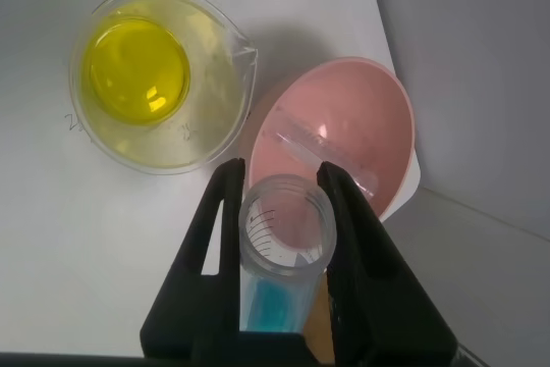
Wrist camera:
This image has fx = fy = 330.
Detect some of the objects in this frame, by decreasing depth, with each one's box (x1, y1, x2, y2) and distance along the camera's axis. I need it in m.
- pink bowl: [239, 57, 415, 216]; 0.277 m
- glass beaker: [69, 0, 257, 174]; 0.265 m

